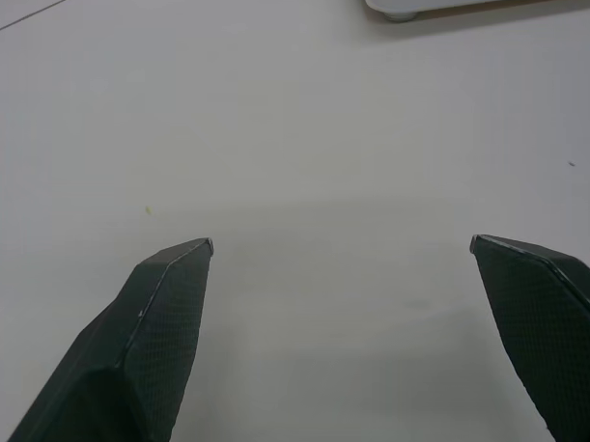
Of the spot at (x=567, y=318) and the spot at (x=362, y=259), the camera is farther from the spot at (x=362, y=259).
Measured from the camera, the closer of the spot at (x=424, y=18) and the spot at (x=521, y=344) is the spot at (x=521, y=344).
Looking at the spot at (x=557, y=313) and the spot at (x=368, y=336), what sits nearer the lens is the spot at (x=557, y=313).
The Euclidean distance from the spot at (x=521, y=344) to the spot at (x=362, y=259) measures 5 centimeters.
The range from the camera to the spot at (x=342, y=324) is 11 centimeters.
